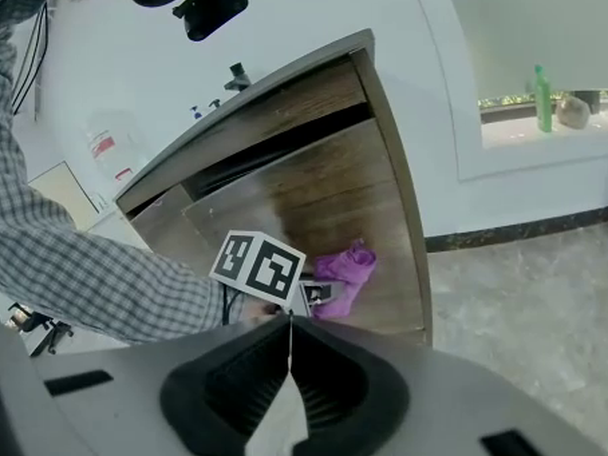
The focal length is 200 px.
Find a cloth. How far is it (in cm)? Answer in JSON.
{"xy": [343, 272], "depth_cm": 29.4}
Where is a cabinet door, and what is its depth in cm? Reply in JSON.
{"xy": [326, 189], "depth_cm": 27.5}
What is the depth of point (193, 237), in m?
0.491
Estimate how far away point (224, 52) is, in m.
0.627
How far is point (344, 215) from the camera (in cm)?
28.9
